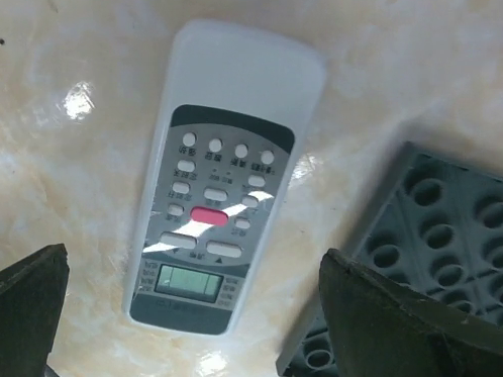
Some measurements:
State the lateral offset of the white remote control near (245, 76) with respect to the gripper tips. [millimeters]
Right: 20 mm.
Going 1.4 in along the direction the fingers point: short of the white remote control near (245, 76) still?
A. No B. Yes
B
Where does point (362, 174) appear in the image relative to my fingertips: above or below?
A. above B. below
A
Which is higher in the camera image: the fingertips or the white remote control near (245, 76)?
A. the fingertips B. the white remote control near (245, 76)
B
